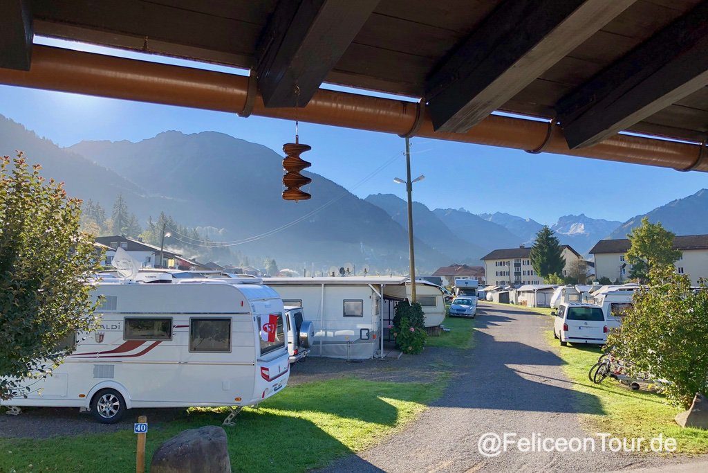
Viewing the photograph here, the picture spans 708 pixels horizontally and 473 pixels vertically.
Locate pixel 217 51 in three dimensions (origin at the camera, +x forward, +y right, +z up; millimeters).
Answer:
(3330, -929, 1256)

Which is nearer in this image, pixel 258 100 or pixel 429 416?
pixel 258 100

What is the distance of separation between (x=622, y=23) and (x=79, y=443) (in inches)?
361

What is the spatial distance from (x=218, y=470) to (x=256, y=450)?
1654mm

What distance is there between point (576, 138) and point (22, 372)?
5.66m

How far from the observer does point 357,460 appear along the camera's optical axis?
7367 mm

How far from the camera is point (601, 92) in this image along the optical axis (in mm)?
3893

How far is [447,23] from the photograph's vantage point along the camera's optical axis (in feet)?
10.2

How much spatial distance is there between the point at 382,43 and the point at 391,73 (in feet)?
1.34

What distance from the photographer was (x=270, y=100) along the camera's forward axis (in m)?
3.24

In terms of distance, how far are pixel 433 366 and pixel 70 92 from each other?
48.5ft

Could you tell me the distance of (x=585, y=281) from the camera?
69750mm

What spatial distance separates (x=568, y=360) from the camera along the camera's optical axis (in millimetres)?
17203

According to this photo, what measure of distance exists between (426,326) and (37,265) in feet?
73.7

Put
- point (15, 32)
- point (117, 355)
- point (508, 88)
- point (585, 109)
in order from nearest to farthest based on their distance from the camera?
point (15, 32)
point (508, 88)
point (585, 109)
point (117, 355)

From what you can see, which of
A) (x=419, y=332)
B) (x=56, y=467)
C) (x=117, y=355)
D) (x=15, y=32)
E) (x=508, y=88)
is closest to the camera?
(x=15, y=32)

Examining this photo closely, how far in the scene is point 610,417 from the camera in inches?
377

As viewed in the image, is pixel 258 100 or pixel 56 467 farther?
pixel 56 467

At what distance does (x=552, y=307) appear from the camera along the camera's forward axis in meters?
43.9

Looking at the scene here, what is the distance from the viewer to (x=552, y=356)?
18.2 m

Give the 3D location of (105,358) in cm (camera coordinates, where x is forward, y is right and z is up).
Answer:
(949, -482, -236)

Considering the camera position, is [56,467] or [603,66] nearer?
[603,66]

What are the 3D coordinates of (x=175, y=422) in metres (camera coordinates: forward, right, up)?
(9.55, -3.49, -3.61)
